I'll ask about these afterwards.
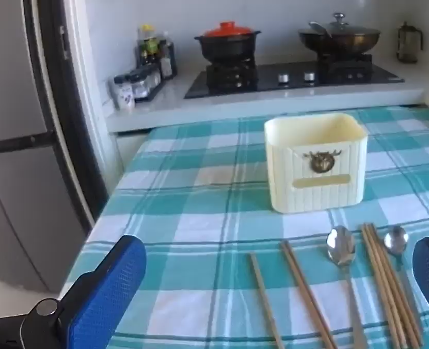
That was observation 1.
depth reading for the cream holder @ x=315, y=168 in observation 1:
47.0 centimeters.
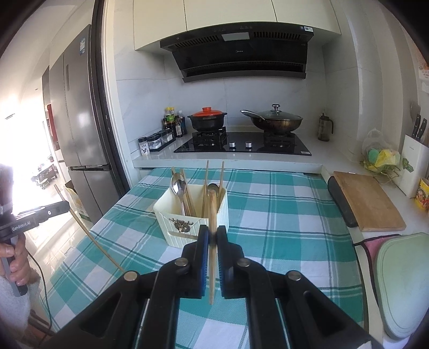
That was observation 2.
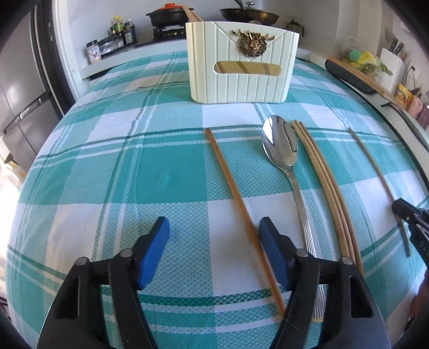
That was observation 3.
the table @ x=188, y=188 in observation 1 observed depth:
64.1 centimeters.
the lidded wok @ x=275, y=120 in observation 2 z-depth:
75.2 centimeters.
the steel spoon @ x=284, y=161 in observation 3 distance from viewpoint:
15.0 centimeters.
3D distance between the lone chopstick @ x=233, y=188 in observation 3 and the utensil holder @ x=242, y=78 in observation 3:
15.9 centimeters.
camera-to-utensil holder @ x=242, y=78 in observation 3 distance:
19.7 centimeters.
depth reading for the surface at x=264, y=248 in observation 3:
10.2 centimeters.
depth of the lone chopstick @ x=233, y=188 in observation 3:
14.0 centimeters.
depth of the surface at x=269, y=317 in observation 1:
35.1 centimeters.
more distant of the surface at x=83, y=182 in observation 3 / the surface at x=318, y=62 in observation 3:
The surface at x=318, y=62 in observation 3.
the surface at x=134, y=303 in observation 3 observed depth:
4.3 centimeters.
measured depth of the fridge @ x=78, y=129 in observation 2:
85.2 centimeters.
